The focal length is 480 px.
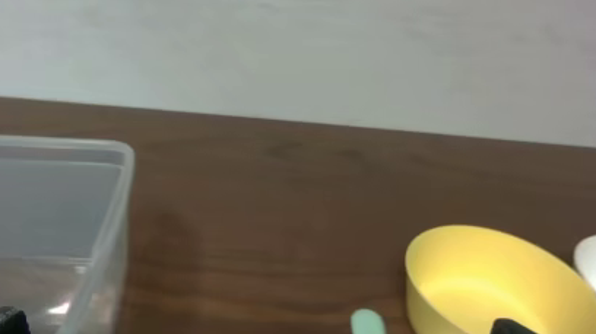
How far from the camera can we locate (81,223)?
0.322m

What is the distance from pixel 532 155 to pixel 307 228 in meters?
0.347

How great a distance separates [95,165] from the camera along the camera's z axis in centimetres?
30.3

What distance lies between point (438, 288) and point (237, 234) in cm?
16.4

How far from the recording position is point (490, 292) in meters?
0.370

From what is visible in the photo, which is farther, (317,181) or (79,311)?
(317,181)

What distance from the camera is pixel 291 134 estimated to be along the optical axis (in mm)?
585

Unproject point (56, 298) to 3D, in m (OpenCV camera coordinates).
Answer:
(-0.166, 0.090, 0.307)

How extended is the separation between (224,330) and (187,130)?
0.310 meters

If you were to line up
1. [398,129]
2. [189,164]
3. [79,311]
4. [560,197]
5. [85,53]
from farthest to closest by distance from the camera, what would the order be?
[398,129] → [85,53] → [560,197] → [189,164] → [79,311]

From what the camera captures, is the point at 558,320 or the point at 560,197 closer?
the point at 558,320

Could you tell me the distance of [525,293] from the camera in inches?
14.04

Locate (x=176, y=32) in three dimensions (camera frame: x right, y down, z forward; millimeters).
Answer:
(-146, -160, 556)

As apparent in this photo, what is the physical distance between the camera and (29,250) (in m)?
0.329

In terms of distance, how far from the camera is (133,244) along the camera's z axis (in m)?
0.370

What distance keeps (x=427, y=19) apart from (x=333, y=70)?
0.393 feet

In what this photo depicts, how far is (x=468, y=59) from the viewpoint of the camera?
0.593 m

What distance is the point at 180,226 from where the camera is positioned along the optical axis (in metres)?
0.397

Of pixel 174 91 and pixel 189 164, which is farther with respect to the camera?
pixel 174 91

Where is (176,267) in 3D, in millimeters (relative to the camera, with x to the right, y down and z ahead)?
(-93, 77, 353)

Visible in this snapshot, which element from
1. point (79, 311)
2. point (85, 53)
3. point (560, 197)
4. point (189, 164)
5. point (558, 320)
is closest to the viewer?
point (79, 311)

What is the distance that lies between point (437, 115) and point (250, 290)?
387mm

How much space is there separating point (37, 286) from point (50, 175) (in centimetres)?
8.0
